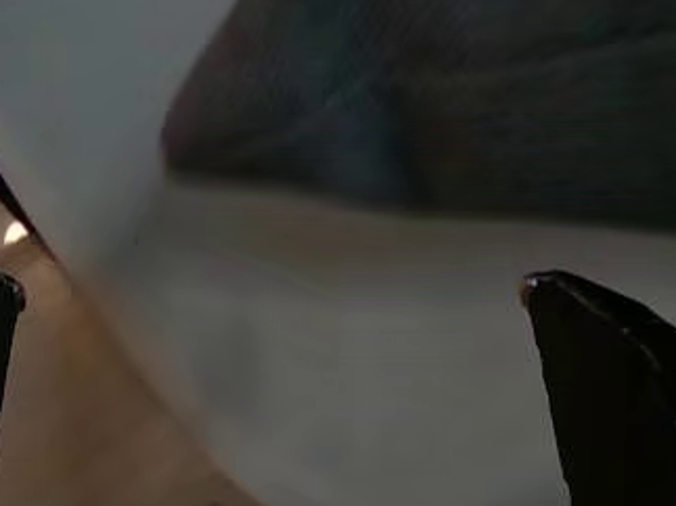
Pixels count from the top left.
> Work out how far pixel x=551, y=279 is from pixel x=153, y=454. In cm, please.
That's roughly 76.3 cm.
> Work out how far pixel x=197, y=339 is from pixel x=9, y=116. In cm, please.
That's roughly 15.4 cm.
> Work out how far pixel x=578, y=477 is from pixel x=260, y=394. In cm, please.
That's roughly 28.3 cm.
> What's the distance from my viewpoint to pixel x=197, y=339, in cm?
38.6 cm.
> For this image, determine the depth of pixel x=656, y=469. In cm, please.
I'd estimate 8.6 cm.
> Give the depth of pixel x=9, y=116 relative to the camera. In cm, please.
41.6 cm, roughly.
